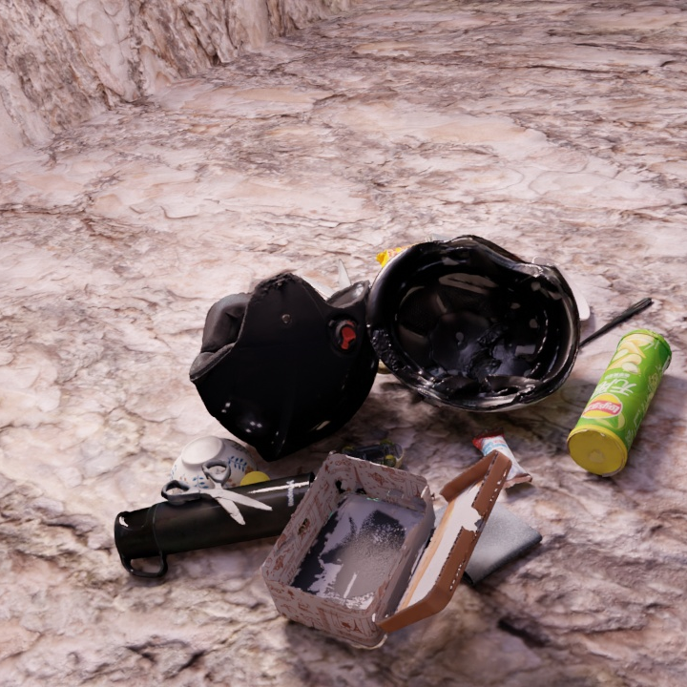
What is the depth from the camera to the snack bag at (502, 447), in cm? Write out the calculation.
Edge pixels: (484, 434), (518, 484)
Real size across the line of sight ≈ 7.4 cm
Apparent size = sqrt((518 - 484)^2 + (484 - 434)^2) = 60 px
Focal length ≈ 880 px
Depth = focal length * real size / apparent size = 880 * 7.4 / 60 = 108.5 cm
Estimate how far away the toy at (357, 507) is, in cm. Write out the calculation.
Edge pixels: (340, 499), (380, 508)
Real size across the line of sight ≈ 4.9 cm
Apparent size = sqrt((380 - 340)^2 + (508 - 499)^2) = 41 px
Depth = focal length * real size / apparent size = 880 * 4.9 / 41 = 105.2 cm
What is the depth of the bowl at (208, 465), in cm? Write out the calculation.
Edge pixels: (171, 468), (255, 467)
Real size across the line of sight ≈ 11.0 cm
Apparent size = sqrt((255 - 171)^2 + (468 - 467)^2) = 84 px
Depth = focal length * real size / apparent size = 880 * 11.0 / 84 = 115.2 cm
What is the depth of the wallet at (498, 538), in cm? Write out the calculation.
Edge pixels: (521, 518), (470, 583)
Real size across the line of sight ≈ 9.3 cm
Apparent size = sqrt((521 - 470)^2 + (583 - 518)^2) = 83 px
Depth = focal length * real size / apparent size = 880 * 9.3 / 83 = 98.6 cm
